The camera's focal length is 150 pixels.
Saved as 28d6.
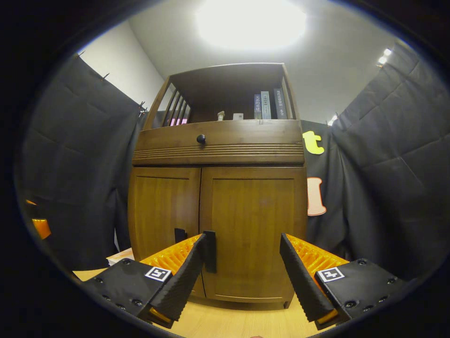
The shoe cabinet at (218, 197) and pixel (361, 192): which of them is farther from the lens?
pixel (361, 192)
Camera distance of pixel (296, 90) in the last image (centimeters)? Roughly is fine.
156 centimeters
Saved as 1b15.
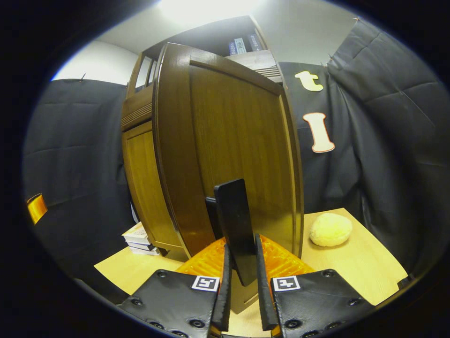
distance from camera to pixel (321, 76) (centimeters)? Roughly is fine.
88 centimeters
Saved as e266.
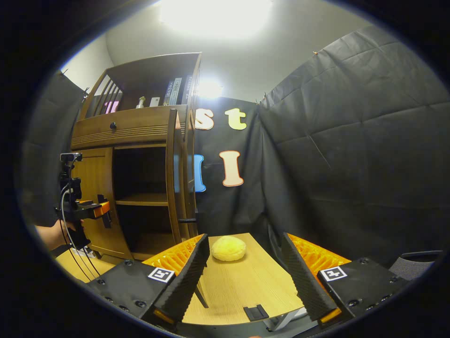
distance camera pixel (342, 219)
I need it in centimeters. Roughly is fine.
45 centimeters
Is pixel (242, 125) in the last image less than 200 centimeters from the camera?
yes
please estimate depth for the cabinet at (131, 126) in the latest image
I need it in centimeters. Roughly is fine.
45 centimeters
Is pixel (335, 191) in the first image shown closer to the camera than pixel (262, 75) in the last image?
yes
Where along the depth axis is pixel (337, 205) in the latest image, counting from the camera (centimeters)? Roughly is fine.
49 centimeters
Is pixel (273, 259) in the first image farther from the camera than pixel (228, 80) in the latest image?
no
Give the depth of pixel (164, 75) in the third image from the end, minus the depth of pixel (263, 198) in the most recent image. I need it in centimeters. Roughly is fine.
61 centimeters
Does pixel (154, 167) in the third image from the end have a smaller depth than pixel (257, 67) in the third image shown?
yes
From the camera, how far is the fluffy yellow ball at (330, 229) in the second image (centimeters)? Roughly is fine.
43 centimeters
